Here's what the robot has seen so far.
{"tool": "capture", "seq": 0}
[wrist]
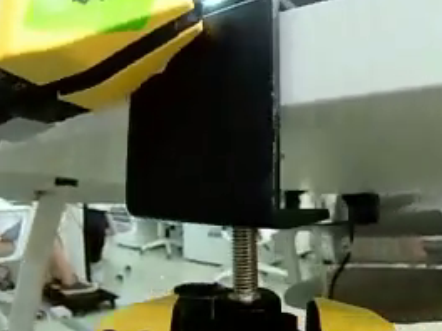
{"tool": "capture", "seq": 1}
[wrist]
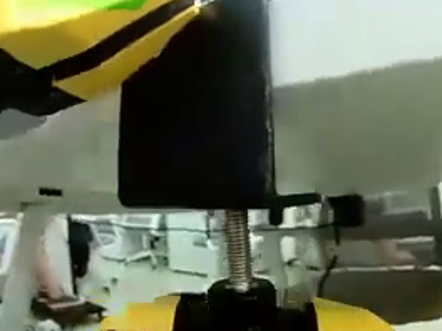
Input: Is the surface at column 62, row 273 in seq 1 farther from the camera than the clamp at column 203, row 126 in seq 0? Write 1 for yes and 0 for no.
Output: 1
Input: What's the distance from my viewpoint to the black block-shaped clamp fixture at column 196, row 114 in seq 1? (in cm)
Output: Approx. 8.5 centimetres.
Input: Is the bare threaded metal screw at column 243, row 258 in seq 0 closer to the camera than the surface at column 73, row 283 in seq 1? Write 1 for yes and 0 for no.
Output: 1
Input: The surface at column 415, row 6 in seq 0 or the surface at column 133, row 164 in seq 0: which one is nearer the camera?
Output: The surface at column 415, row 6 in seq 0.
